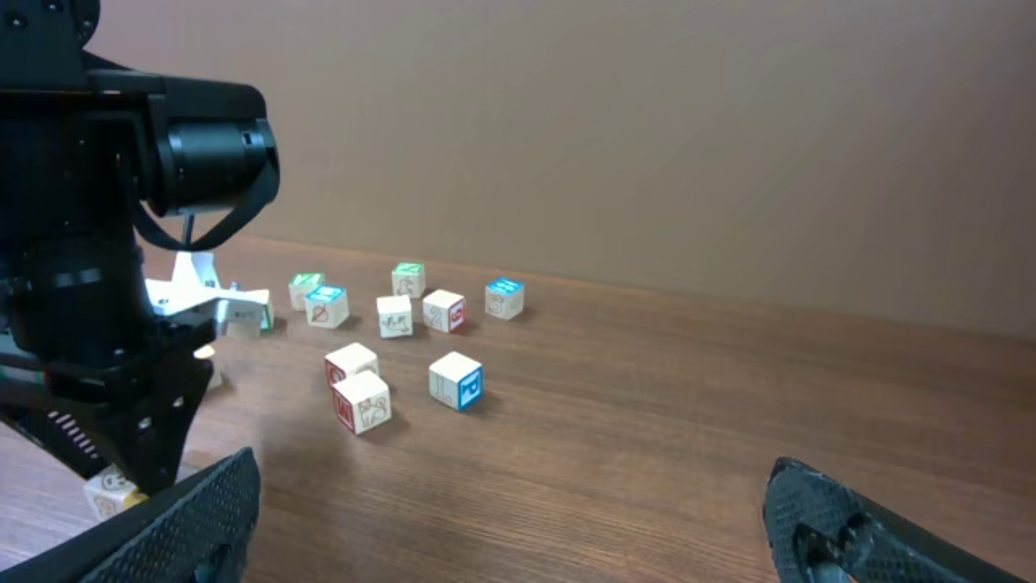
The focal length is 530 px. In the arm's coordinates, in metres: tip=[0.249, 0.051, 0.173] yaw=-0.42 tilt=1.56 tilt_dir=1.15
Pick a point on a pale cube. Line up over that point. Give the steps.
Pale cube: pixel (361, 391)
Spot straight below the gripper: below the picture
Gap right in the picture ~ -0.104 m
Gap up in the picture ~ 0.233 m
Picture right, in the arm's axes = (cos(yaw), sin(yaw)) = (cos(-0.42), sin(-0.42)) = (0.913, -0.408)
Picture up, in the arm's axes = (-sin(yaw), cos(yaw)) = (0.408, 0.913)
Move = gap right * picture right + gap up * picture up = -0.104 * (0.913, -0.408) + 0.233 * (0.408, 0.913) = (0.000, 0.255) m
Target = tip + move = (0.249, 0.051) + (0.000, 0.255) = (0.249, 0.306) m
Length of the move = sqrt(0.000**2 + 0.255**2) = 0.255 m
Already lined up (within 0.02 m)? 0.255 >= 0.02, so no
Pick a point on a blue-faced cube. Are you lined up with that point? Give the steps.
Blue-faced cube: pixel (455, 371)
Spot straight below the gripper: below the picture
Gap right in the picture ~ -0.040 m
Gap up in the picture ~ 0.262 m
Picture right, in the arm's axes = (cos(yaw), sin(yaw)) = (cos(-0.42), sin(-0.42)) = (0.913, -0.408)
Picture up, in the arm's axes = (-sin(yaw), cos(yaw)) = (0.408, 0.913)
Move = gap right * picture right + gap up * picture up = -0.040 * (0.913, -0.408) + 0.262 * (0.408, 0.913) = (0.070, 0.256) m
Target = tip + move = (0.249, 0.051) + (0.070, 0.256) = (0.319, 0.307) m
Length of the move = sqrt(0.070**2 + 0.256**2) = 0.265 m
Lined up (within 0.02 m)? 0.265 >= 0.02, so no
